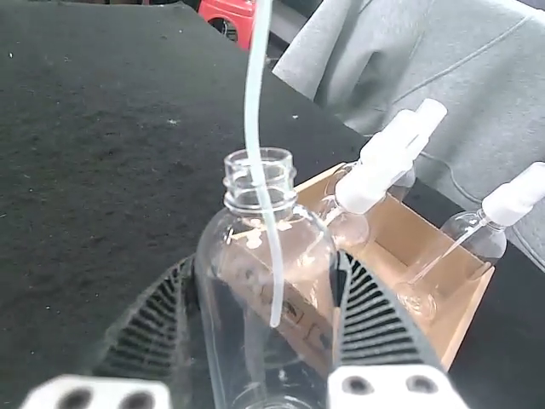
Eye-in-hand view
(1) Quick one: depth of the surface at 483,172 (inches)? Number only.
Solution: 22.2
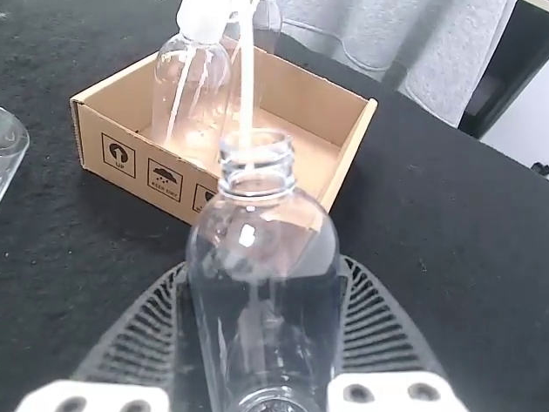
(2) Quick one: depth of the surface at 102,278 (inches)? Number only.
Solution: 8.1
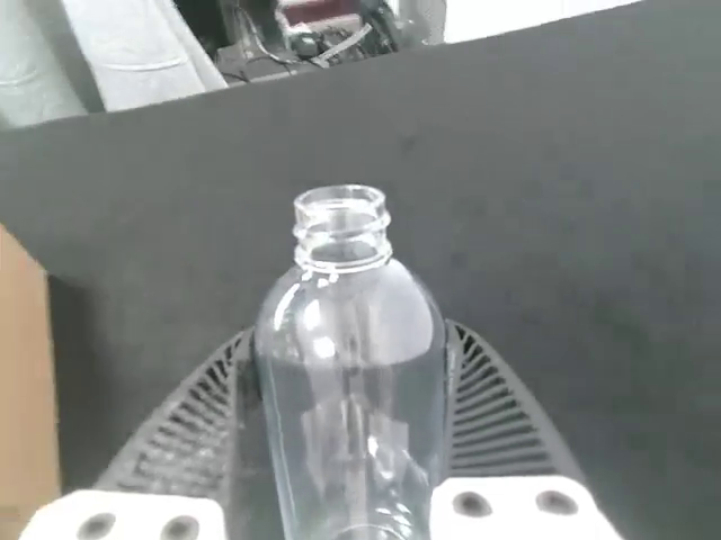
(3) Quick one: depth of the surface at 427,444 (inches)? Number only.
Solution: 4.6
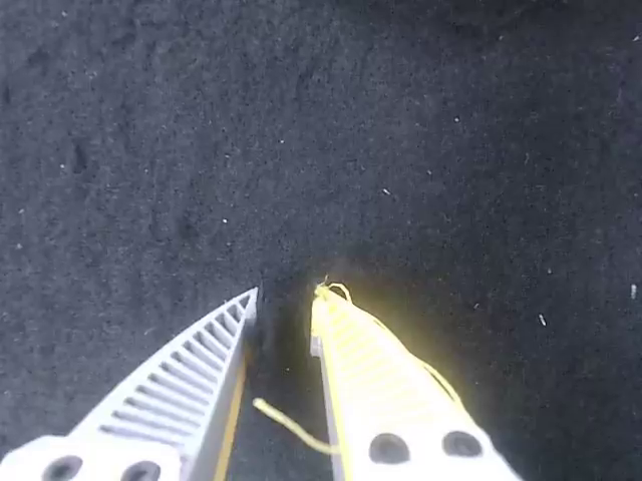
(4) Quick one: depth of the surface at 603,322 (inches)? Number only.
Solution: 5.3
